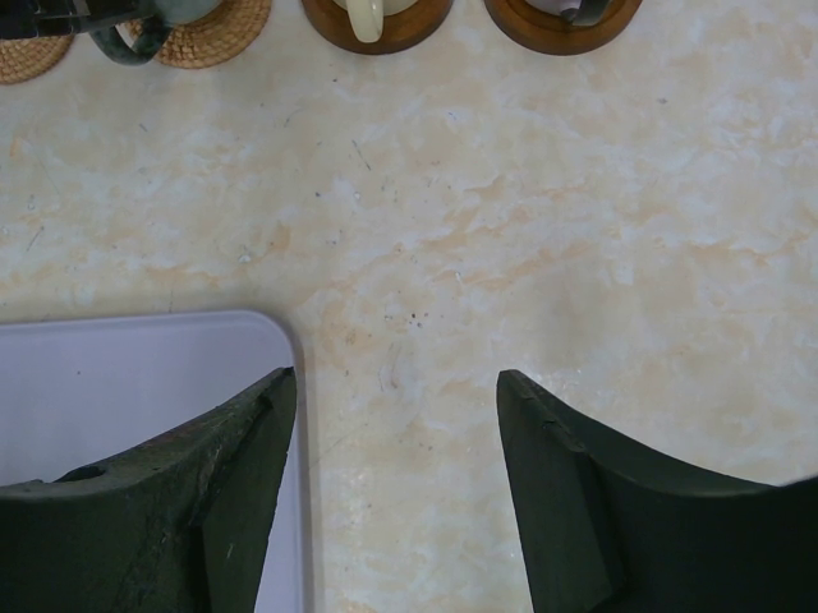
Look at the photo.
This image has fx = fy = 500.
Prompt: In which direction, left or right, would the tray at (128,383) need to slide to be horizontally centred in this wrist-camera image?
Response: right

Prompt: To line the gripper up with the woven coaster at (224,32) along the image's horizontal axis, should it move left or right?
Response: left

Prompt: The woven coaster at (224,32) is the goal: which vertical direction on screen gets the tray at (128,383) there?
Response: up

